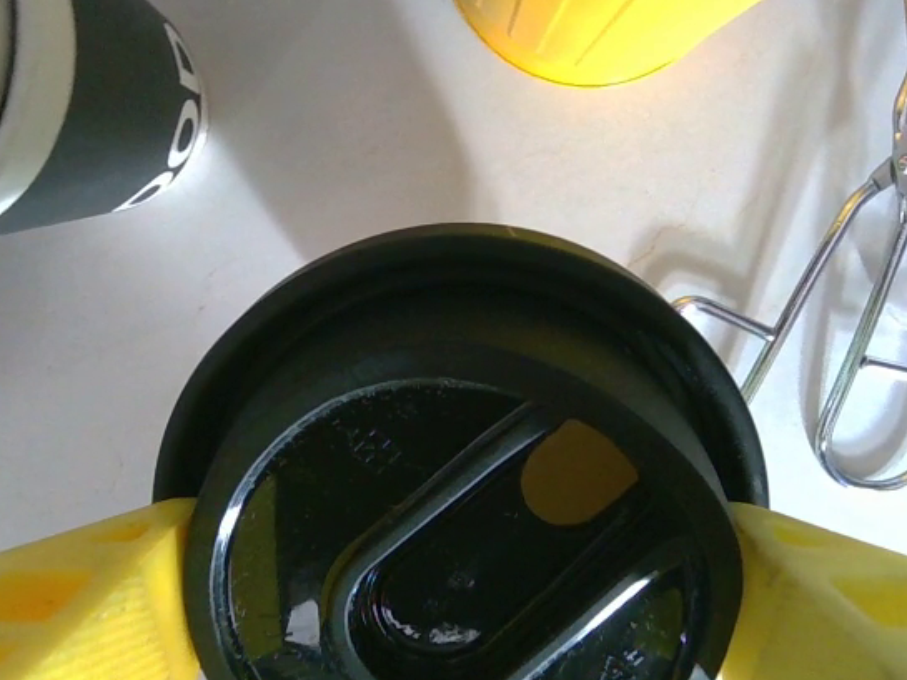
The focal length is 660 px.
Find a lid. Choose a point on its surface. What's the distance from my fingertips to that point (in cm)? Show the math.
Where the fingertips would meet: at (460, 536), depth ~ 9.4 cm
Lid: at (463, 489), depth ~ 8.5 cm
Ahead = object depth - fingertip depth = 8.5 - 9.4 = -0.9 cm
Right of the fingertips ~ 0.0 cm
Down from the fingertips ~ -0.9 cm
Total distance = sqrt(ahead**2 + right**2 + down**2) = sqrt((-0.9)**2 + 0.0**2 + (-0.9)**2) = 1.3 cm
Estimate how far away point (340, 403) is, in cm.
8.1
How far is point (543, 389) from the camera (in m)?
0.08
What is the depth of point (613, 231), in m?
0.21
